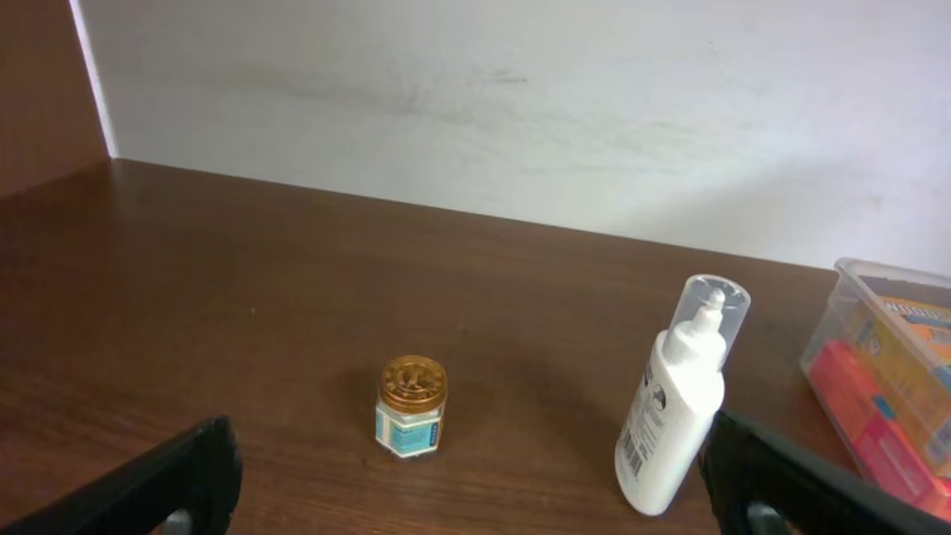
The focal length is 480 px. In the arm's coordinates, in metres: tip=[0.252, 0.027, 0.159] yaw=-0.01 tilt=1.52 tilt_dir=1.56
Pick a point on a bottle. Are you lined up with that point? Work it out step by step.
Bottle: at (678, 400)
Going straight down, the gripper lands: below the picture
Offset right in the picture ~ 0.108 m
Offset up in the picture ~ 0.105 m
Picture right, in the arm's axes = (cos(yaw), sin(yaw)) = (cos(-0.01), sin(-0.01)) = (1.000, -0.010)
Picture up, in the arm's axes = (-sin(yaw), cos(yaw)) = (0.010, 1.000)
Move = offset right * picture right + offset up * picture up = 0.108 * (1.000, -0.010) + 0.105 * (0.010, 1.000) = (0.109, 0.104) m
Goal = tip + move = (0.252, 0.027) + (0.109, 0.104) = (0.361, 0.131) m
Length of the move = sqrt(0.109**2 + 0.104**2) = 0.151 m
Lined up (within 0.02 m)? 0.151 >= 0.02, so no
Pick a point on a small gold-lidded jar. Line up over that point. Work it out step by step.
Small gold-lidded jar: at (413, 387)
Going straight down, the gripper lands: below the picture
Offset right in the picture ~ -0.021 m
Offset up in the picture ~ 0.141 m
Picture right, in the arm's axes = (cos(yaw), sin(yaw)) = (cos(-0.01), sin(-0.01)) = (1.000, -0.010)
Picture up, in the arm's axes = (-sin(yaw), cos(yaw)) = (0.010, 1.000)
Move = offset right * picture right + offset up * picture up = -0.021 * (1.000, -0.010) + 0.141 * (0.010, 1.000) = (-0.020, 0.141) m
Goal = tip + move = (0.252, 0.027) + (-0.020, 0.141) = (0.232, 0.168) m
Length of the move = sqrt((-0.020)**2 + 0.141**2) = 0.142 m
Lined up before moving (within 0.02 m)? 0.142 >= 0.02, so no
